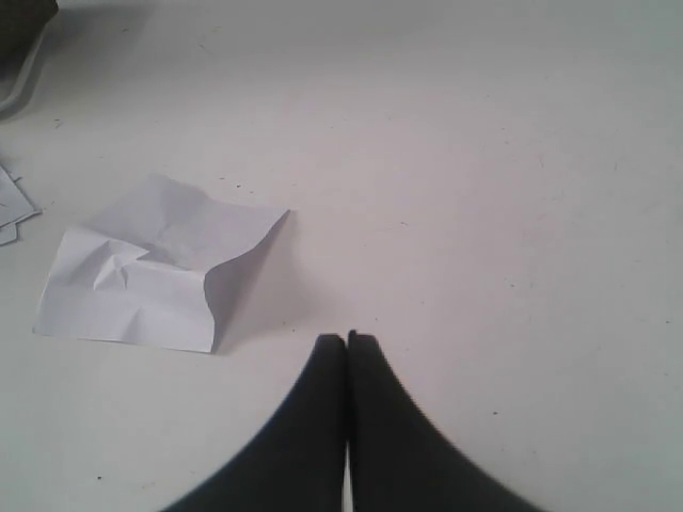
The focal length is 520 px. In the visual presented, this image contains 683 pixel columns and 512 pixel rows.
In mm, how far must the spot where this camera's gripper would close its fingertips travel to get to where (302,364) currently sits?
156

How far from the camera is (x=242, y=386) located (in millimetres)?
263

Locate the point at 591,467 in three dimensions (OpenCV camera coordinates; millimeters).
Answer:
(108, 101, 227)

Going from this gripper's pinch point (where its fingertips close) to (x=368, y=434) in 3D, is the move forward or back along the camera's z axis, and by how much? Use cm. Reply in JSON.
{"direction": "back", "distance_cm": 4.2}

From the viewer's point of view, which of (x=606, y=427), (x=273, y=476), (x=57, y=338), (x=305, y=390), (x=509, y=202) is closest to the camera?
(x=273, y=476)

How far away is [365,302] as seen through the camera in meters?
0.30

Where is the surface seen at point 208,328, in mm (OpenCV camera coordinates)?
(-69, 51, 278)

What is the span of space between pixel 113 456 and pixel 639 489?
0.23 m

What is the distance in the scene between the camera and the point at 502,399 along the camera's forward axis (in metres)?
0.25

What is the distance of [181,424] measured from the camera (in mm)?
250

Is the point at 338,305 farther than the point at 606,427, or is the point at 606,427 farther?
the point at 338,305

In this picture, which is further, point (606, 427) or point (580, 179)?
point (580, 179)

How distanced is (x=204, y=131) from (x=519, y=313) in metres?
0.28

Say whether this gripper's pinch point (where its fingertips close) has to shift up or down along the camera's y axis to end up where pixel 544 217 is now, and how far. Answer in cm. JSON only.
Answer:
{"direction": "up", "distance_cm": 4.2}

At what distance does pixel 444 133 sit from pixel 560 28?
0.23 m

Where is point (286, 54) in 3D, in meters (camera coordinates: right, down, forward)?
(-0.053, -0.178, 0.529)

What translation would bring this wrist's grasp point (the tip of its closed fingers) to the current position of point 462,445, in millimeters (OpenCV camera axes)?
(53, 63, 117)

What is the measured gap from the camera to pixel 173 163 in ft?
1.32

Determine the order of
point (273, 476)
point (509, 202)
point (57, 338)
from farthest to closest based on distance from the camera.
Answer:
point (509, 202) > point (57, 338) > point (273, 476)

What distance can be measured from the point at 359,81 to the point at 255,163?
148 mm

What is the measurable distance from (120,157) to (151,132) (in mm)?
37

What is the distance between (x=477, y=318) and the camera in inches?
11.28

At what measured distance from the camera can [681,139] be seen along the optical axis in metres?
0.40

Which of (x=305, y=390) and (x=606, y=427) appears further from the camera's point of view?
(x=606, y=427)

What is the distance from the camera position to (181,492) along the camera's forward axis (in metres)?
0.23

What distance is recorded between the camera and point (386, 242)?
331mm

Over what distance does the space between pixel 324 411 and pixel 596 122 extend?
0.41m
